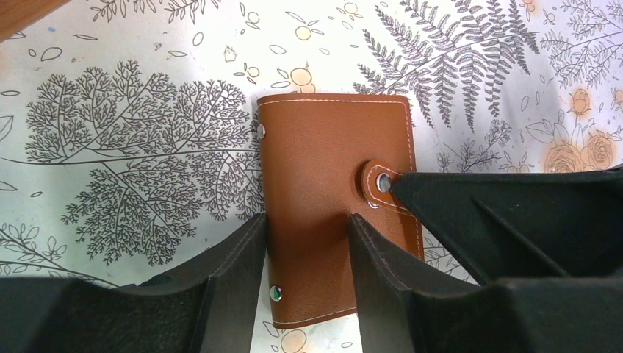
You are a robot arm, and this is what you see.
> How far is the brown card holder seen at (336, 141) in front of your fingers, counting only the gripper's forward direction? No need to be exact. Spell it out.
Three centimetres
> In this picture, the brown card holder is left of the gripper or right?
Right
